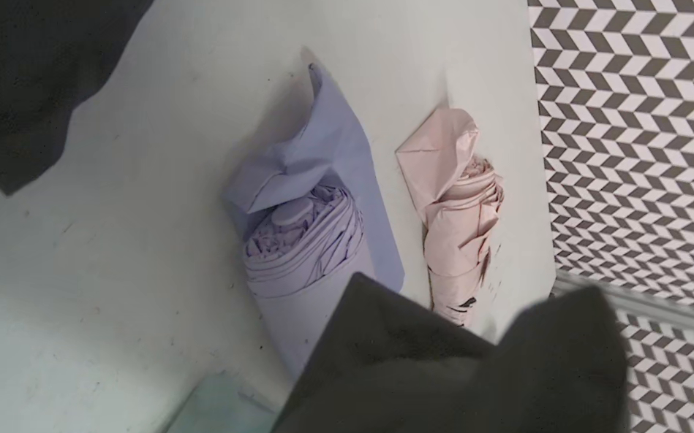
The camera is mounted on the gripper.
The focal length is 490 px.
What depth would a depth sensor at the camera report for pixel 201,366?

Approx. 27.2cm

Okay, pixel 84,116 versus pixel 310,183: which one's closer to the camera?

Pixel 84,116

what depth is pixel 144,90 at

Approx. 21.9cm

